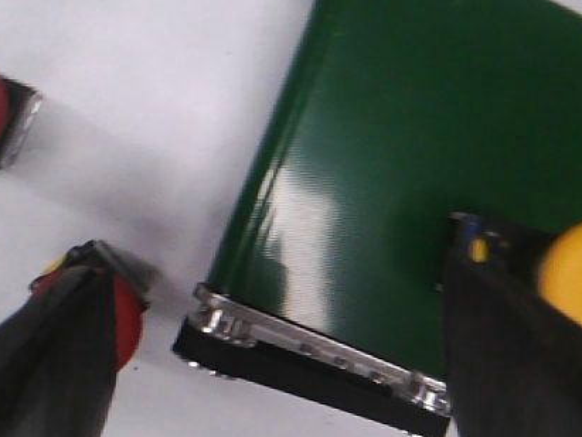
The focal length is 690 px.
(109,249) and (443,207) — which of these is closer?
(443,207)

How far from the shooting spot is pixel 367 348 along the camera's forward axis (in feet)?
0.836

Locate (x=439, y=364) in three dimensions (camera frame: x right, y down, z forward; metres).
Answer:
(0.054, 0.052, 0.260)

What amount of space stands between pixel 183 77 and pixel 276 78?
0.043 meters

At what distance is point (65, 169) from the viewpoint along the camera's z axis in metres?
0.299

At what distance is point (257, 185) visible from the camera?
25.0cm

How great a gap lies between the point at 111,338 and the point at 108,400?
0.010 meters

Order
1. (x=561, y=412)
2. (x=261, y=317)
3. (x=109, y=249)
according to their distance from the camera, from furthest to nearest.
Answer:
1. (x=109, y=249)
2. (x=261, y=317)
3. (x=561, y=412)

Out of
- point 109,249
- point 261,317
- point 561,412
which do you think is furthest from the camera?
point 109,249

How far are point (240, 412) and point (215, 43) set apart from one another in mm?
166

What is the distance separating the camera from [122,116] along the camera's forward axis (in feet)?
0.989

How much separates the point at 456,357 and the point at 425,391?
14.9 centimetres

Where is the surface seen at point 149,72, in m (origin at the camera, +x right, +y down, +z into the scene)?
(-0.063, -0.065, 0.303)

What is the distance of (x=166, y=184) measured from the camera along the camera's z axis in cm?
30.7

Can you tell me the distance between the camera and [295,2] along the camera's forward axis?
313 millimetres

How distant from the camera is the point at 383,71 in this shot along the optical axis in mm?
250

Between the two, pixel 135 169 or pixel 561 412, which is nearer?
pixel 561 412

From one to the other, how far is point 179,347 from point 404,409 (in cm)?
9.4

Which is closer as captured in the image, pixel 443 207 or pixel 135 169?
pixel 443 207

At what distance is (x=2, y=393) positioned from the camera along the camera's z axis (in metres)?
0.079

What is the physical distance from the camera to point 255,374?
25.0cm

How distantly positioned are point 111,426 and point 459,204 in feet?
0.577

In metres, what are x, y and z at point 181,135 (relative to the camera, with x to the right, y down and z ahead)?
(-0.049, -0.037, 0.307)
